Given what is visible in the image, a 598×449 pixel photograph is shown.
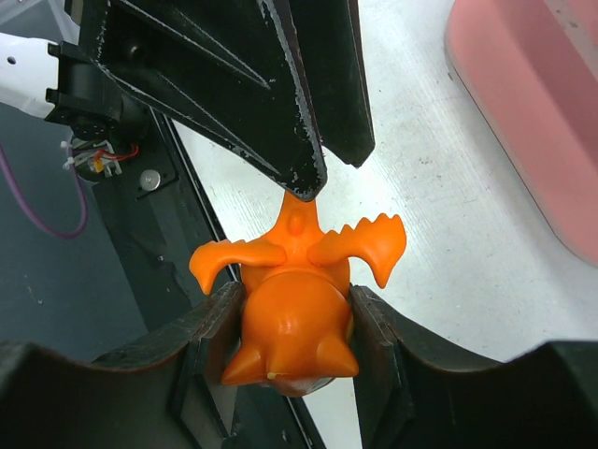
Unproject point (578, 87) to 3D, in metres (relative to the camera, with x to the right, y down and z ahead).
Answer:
(0.310, -0.149, 0.400)

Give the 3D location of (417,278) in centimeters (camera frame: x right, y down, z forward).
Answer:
(14.4, 6.6, 44.2)

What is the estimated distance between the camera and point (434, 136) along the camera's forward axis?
450 mm

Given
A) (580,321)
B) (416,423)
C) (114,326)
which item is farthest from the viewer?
(114,326)

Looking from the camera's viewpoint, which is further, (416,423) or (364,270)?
(364,270)

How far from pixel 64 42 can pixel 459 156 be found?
448 mm

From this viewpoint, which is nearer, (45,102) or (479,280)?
(45,102)

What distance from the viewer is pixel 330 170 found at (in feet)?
1.527

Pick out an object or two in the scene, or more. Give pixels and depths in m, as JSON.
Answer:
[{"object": "orange figurine", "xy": [291, 329], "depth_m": 0.104}]

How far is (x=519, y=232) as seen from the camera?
428mm

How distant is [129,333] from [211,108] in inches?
18.35

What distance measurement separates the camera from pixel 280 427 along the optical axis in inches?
17.79

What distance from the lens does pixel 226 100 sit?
0.111 m

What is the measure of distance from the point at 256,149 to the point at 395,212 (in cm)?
36.1

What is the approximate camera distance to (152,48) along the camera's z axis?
11.3cm

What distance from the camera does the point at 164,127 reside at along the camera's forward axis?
1.636 feet

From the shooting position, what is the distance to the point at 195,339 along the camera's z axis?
84 mm

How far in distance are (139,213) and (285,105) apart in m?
0.449
